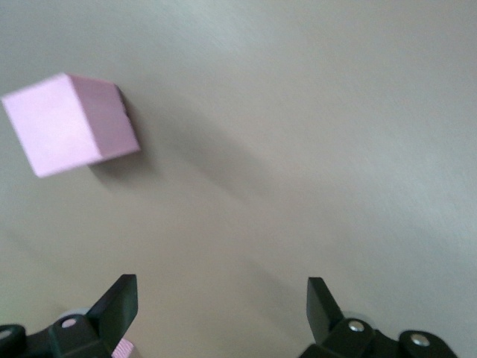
With respect to the fingers, the pink block is located on the left.
The camera is separated from the pink block by 20.7 cm.
Seen from the hand camera, aiming at the pink block calls for a shift up.
